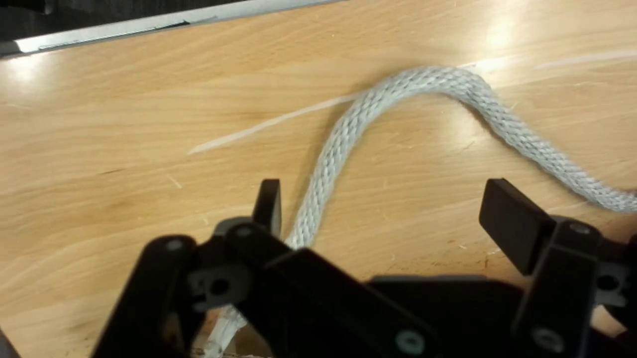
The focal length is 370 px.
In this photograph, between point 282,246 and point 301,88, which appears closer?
point 282,246

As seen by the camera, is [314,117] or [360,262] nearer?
[314,117]

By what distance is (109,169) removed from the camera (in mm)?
234

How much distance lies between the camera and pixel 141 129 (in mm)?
231

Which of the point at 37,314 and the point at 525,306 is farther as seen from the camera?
the point at 37,314

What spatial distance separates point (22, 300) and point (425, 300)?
28.6cm

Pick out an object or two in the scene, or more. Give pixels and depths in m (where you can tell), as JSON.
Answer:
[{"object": "white rope", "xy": [343, 134]}, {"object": "table", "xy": [125, 199], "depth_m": 0.241}]

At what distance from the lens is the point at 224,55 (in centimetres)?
22.6

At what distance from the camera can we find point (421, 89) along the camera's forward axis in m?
0.250

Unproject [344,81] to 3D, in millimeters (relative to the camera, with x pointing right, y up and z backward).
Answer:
(16, 66, -243)

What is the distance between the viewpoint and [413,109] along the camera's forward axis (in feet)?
0.842

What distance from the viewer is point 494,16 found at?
0.245 m

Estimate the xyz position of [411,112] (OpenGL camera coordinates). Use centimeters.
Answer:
(6.4, 4.8, -25.7)

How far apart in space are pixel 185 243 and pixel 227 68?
0.497ft

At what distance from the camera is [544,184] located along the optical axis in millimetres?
301

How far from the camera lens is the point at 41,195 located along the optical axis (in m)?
0.232

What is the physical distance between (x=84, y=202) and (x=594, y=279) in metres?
0.266
